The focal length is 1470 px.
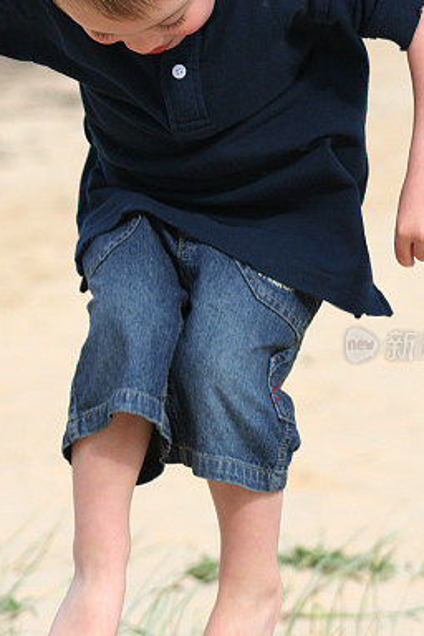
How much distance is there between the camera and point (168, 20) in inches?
82.6

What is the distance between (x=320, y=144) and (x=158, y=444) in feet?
1.78

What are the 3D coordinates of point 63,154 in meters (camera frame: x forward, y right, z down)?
(12.20, -1.23, -1.35)

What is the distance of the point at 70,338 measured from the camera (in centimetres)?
688

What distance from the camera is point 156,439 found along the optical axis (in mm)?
2261

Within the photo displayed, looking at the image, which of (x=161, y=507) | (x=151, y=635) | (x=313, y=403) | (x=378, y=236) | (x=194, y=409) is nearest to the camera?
(x=194, y=409)

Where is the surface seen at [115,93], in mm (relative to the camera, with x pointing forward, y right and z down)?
(2288, -151, -348)

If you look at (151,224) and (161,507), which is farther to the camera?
(161,507)

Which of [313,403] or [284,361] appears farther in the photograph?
[313,403]

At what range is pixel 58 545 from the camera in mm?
4204

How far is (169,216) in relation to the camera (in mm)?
2305

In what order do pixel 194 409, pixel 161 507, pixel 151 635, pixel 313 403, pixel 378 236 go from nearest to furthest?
pixel 194 409
pixel 151 635
pixel 161 507
pixel 313 403
pixel 378 236

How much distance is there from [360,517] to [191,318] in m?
2.36

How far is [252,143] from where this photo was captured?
2.29 m

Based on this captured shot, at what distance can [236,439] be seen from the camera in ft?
7.32

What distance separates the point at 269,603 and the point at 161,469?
295mm

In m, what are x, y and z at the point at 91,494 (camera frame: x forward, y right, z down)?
(2.24, -0.18, 0.27)

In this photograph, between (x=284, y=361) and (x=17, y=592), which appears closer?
(x=284, y=361)

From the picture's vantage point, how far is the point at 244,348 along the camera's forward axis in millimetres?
2229

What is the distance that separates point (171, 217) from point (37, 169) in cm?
938

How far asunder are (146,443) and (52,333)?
478 cm

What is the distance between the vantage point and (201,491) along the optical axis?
4.91m

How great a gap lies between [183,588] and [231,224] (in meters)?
1.62
